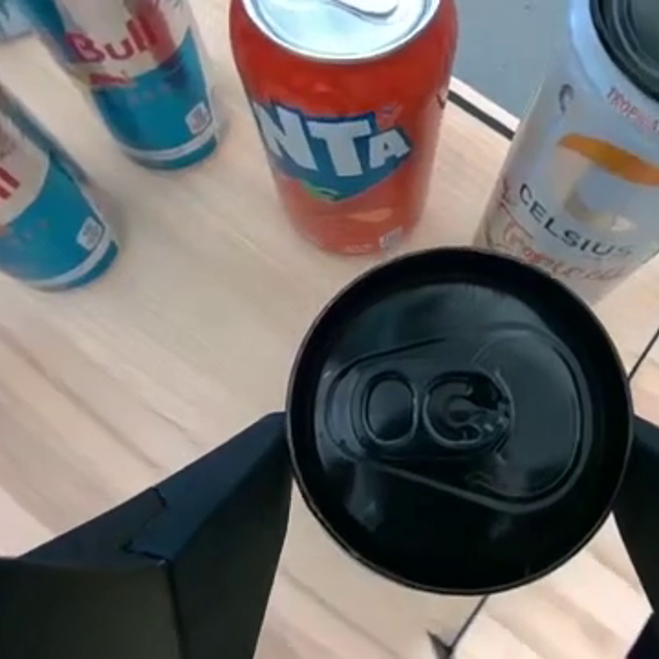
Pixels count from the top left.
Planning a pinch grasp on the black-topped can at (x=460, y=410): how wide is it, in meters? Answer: Roughly 0.055 m
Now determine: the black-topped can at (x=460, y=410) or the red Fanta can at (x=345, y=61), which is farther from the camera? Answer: The red Fanta can
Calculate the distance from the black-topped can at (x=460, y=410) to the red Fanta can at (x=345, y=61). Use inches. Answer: Roughly 3.9 in
